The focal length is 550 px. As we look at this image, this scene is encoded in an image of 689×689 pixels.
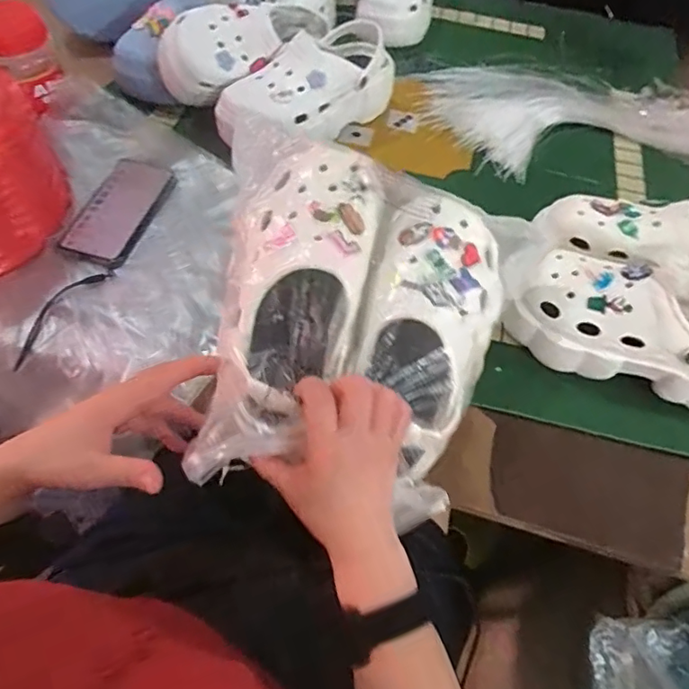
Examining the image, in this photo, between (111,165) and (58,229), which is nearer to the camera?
(58,229)

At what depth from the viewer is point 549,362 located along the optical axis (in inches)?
22.88

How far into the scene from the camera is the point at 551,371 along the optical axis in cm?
59.2

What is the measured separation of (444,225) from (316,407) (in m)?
0.195

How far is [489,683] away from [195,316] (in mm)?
815

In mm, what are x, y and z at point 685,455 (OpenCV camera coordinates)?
(340, 111, 548)

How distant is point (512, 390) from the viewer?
22.89 inches

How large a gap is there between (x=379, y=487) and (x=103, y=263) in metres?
0.424

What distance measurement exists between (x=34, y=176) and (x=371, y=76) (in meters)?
0.436

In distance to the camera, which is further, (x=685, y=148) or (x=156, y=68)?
(x=685, y=148)

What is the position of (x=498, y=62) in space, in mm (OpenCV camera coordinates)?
(251, -459, 895)

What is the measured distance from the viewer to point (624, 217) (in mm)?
612

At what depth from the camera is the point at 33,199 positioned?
1.932ft

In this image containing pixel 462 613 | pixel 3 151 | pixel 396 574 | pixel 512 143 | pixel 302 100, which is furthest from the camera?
pixel 512 143

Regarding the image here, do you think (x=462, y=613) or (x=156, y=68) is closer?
(x=462, y=613)

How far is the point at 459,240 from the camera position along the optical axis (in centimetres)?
46.9

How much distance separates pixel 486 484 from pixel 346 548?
183 millimetres

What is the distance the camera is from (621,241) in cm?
60.7

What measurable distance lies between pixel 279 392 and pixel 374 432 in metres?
0.074

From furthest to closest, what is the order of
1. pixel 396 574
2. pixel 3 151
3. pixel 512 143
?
pixel 512 143 → pixel 3 151 → pixel 396 574

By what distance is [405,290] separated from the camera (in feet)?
1.458

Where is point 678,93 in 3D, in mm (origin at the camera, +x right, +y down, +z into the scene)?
(541, -406, 891)

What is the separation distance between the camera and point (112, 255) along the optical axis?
630 millimetres
